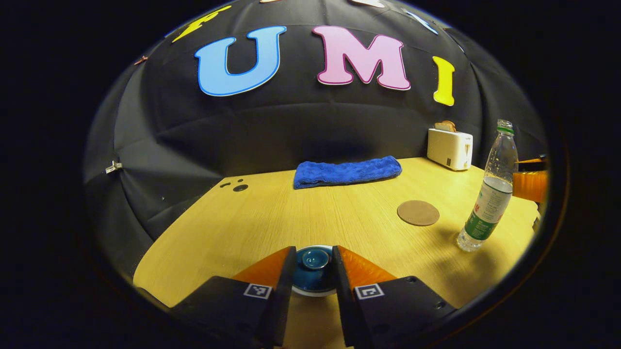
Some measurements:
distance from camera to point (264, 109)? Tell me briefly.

43.2 cm, roughly.

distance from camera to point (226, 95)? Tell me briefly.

37.6 cm, roughly.

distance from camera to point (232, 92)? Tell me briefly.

37.4 cm, roughly.

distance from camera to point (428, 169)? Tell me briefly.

44.2 cm, roughly.

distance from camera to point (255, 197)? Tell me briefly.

41.3 cm, roughly.

